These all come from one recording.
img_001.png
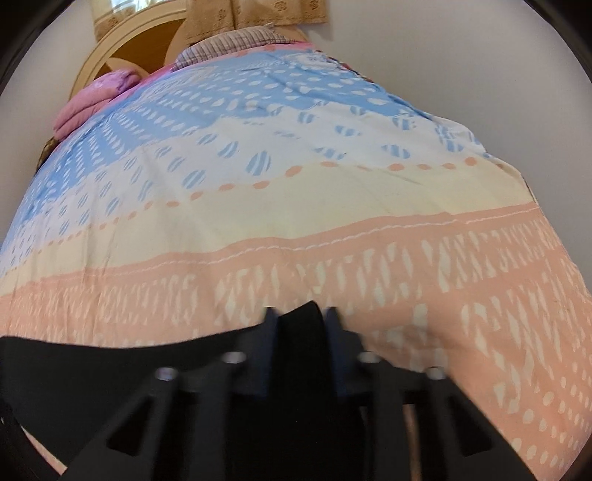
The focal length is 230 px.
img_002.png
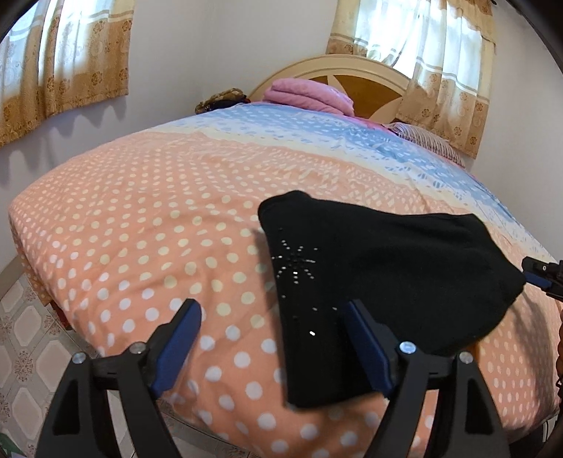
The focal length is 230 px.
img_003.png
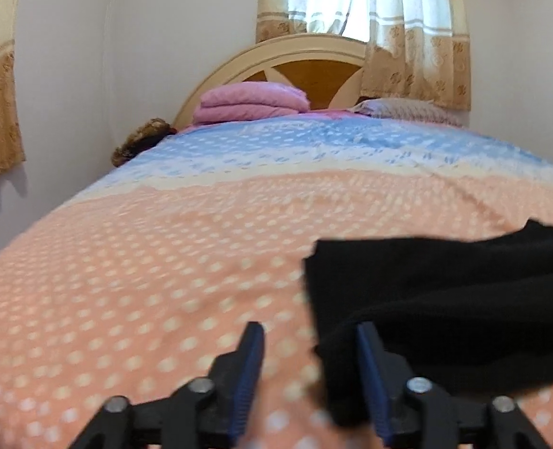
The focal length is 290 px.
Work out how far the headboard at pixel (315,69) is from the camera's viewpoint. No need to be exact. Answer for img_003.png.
169 cm
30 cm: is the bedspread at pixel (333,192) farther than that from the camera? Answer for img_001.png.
no
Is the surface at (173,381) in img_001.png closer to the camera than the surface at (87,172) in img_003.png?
yes
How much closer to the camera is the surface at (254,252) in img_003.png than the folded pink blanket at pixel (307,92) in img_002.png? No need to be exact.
102 cm
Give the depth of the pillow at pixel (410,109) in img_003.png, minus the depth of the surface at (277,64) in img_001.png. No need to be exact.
102 cm
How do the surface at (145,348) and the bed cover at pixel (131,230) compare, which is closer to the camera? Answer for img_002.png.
the surface at (145,348)
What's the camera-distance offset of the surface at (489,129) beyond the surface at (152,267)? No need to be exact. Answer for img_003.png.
153 cm
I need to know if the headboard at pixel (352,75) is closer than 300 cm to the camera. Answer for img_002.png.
yes
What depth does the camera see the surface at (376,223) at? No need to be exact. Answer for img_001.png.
17 cm
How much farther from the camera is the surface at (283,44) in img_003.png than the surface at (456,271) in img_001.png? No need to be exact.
150 cm
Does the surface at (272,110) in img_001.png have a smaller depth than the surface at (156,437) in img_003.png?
no
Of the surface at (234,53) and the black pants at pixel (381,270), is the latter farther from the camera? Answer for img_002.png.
no
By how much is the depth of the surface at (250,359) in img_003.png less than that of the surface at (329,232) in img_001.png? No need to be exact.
8 cm
